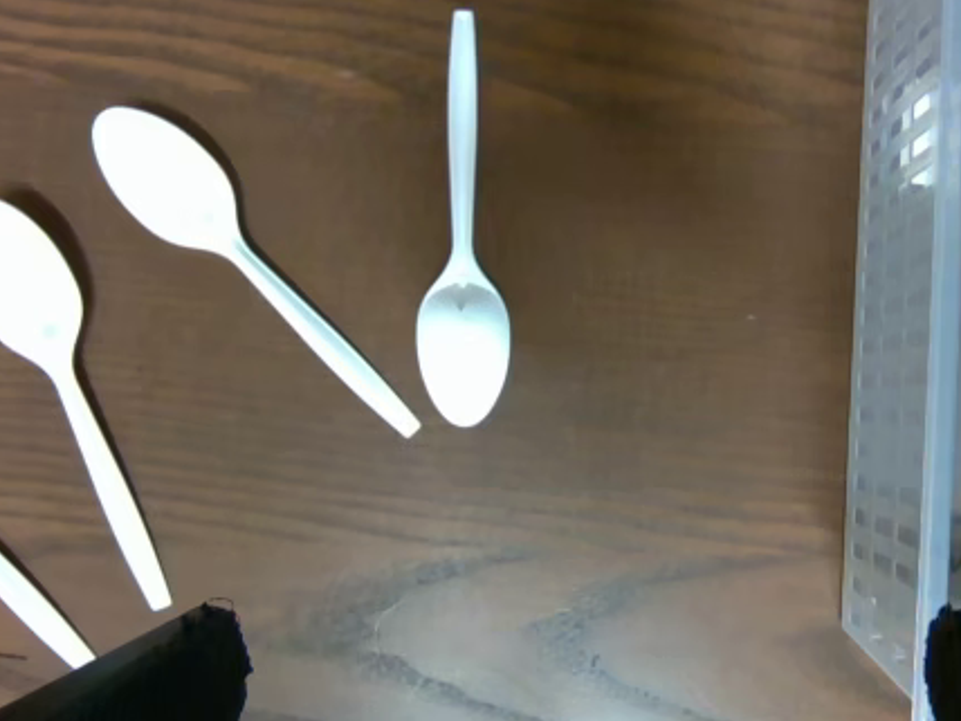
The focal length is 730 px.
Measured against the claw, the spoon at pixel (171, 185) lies left.
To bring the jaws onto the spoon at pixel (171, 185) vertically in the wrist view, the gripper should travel 19 millimeters up.
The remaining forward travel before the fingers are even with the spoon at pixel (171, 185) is 222 millimeters.
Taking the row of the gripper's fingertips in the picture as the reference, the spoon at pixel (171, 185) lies above it.
